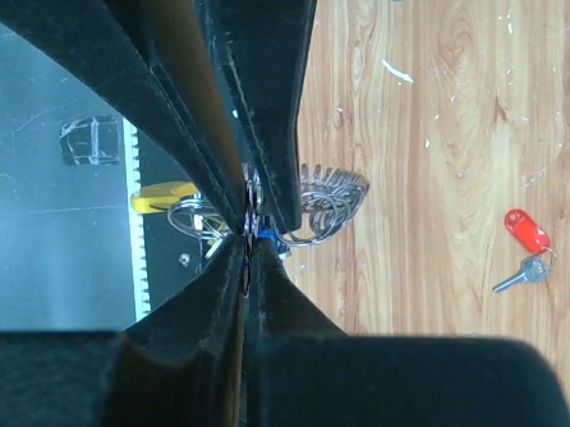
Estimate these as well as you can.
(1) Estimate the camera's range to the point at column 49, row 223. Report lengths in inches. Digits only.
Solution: 19.1
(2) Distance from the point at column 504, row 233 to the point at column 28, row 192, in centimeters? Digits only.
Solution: 45.9
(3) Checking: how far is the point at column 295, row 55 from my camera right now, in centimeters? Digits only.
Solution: 8.8
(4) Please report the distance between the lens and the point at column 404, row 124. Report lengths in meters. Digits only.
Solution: 0.458
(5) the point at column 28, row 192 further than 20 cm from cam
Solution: yes
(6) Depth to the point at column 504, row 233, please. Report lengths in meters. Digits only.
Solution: 0.470
